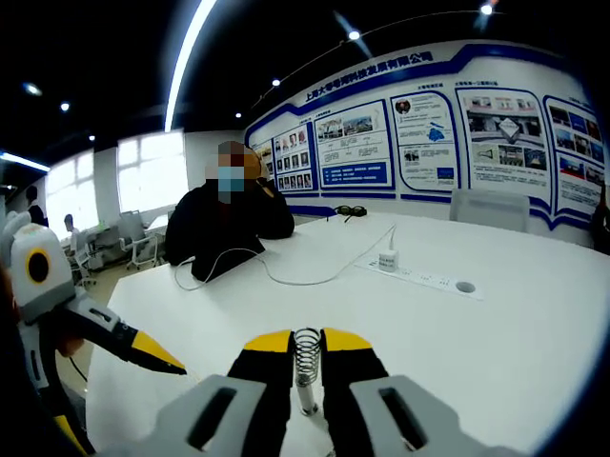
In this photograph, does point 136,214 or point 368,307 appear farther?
point 136,214

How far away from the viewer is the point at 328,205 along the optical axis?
9.728ft

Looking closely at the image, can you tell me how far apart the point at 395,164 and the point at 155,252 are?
2677mm

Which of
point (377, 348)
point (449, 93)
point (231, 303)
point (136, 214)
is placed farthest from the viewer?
point (136, 214)

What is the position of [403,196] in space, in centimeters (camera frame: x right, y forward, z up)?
(106.1, 202.8, 43.4)

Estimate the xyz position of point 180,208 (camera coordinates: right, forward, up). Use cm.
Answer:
(-44.7, 59.6, 9.6)

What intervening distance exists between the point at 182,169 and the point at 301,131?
9.302 feet

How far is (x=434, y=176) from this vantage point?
1677 millimetres

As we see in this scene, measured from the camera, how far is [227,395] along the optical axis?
4.7 centimetres

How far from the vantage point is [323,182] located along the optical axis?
2.890 metres

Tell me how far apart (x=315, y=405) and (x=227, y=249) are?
43.7 centimetres

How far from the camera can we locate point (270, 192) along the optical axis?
695 millimetres

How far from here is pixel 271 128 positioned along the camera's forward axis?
137.37 inches

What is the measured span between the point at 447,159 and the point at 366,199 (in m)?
1.150

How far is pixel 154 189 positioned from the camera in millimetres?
3361

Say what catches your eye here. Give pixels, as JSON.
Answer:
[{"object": "spring", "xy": [305, 353]}]

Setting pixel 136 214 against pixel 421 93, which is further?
pixel 136 214

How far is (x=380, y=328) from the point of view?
0.234 m
